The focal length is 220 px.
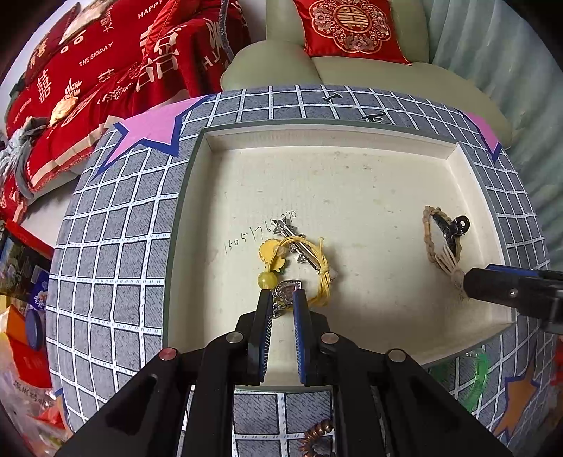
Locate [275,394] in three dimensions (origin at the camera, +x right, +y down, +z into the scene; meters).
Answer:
(-0.006, 0.111, 0.129)

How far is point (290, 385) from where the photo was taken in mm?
129

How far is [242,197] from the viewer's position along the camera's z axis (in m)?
0.18

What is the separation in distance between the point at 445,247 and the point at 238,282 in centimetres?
17.9

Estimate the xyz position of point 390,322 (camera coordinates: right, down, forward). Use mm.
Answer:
(81, 62, 142)

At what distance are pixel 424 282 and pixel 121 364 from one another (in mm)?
277

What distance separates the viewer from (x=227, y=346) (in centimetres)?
7.4

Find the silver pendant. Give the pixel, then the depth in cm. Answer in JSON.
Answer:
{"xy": [285, 290], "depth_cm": 14.9}

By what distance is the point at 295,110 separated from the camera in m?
0.24

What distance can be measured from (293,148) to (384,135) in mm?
97

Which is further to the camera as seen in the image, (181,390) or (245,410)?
(245,410)

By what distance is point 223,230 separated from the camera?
174 millimetres

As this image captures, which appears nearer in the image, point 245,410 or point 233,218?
point 245,410

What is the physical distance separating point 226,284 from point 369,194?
5.71 inches

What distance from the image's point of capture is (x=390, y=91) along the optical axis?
0.866 ft

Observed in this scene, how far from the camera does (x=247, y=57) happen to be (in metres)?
0.42

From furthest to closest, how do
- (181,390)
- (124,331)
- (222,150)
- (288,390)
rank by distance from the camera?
1. (222,150)
2. (124,331)
3. (288,390)
4. (181,390)

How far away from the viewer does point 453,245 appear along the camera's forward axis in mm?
151
